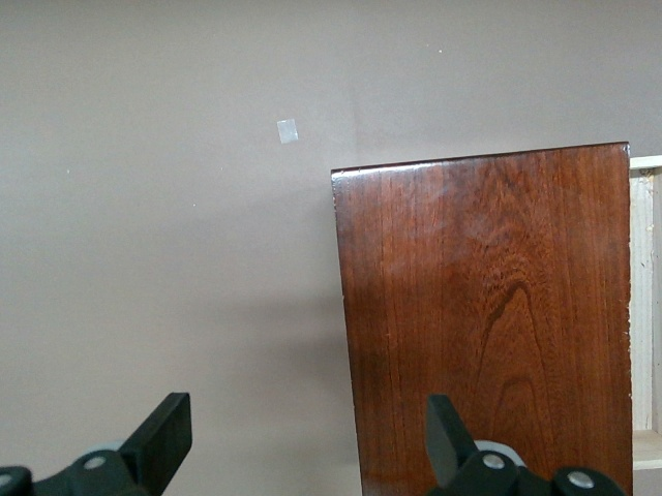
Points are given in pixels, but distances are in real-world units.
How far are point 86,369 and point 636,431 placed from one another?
2.409 ft

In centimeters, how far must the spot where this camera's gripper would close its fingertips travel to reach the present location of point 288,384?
45.0

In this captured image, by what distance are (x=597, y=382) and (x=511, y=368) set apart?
81 mm

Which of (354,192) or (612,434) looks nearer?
(354,192)

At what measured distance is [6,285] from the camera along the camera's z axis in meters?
0.581

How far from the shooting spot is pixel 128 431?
1.984 feet

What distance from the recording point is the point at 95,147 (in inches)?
21.77

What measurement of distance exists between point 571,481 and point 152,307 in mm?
583

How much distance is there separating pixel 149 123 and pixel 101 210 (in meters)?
0.141

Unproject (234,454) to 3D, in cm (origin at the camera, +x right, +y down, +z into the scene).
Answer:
(-15.2, 30.7, 60.6)

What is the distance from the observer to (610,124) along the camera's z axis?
1.754ft

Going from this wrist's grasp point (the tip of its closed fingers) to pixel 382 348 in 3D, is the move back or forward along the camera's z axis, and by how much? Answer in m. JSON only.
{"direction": "forward", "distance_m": 0.200}

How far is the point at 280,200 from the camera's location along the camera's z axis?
55.7 cm

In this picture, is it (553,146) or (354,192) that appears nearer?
(354,192)

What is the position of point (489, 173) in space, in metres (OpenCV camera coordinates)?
(0.134, -0.069, 0.344)

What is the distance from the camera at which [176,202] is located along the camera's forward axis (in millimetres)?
560

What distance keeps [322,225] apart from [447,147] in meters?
0.202

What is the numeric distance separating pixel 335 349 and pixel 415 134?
0.322m

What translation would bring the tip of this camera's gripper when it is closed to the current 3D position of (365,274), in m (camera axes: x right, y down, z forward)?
(0.038, -0.043, 0.192)

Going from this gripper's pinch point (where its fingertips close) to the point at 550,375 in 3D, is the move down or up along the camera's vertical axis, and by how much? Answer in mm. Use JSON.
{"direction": "down", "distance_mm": 51}

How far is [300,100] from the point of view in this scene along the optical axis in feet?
1.770

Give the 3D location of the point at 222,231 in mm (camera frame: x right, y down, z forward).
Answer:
(-157, -29, 564)

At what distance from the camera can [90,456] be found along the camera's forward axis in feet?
0.354

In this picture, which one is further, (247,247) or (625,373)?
(247,247)

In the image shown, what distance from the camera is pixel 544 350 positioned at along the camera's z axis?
362 mm

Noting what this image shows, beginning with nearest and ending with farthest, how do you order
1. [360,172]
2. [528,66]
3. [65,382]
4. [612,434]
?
[360,172] < [612,434] < [528,66] < [65,382]

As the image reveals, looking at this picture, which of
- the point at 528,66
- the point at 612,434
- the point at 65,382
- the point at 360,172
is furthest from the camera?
the point at 65,382
